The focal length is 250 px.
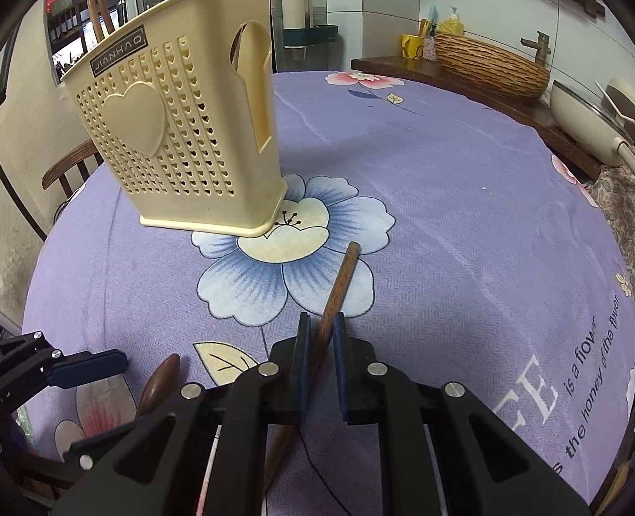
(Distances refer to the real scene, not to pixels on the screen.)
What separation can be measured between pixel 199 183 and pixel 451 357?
17.5cm

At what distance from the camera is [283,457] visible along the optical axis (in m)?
0.090

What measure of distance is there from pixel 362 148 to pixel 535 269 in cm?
19.2

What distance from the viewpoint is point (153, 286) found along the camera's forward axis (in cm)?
15.1

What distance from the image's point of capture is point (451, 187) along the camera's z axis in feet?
0.621

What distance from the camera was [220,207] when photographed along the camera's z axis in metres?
0.157

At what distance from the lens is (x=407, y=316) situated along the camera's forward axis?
12.8cm

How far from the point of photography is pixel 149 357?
12.0cm

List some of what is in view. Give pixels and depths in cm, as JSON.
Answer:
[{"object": "brown chopstick", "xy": [341, 281], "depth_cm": 14.3}]

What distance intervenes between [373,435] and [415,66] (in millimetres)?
876

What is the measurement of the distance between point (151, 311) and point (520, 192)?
0.326 meters

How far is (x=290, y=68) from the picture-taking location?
670 millimetres

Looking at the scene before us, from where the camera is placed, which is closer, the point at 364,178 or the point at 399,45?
the point at 364,178

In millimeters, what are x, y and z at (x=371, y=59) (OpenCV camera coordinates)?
(179, -666, 643)

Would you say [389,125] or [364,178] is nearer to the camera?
[364,178]

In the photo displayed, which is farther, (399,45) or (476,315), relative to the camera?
(399,45)

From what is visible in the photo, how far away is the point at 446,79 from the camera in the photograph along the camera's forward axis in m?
0.492

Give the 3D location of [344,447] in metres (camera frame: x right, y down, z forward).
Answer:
(0.012, 0.086, 0.091)
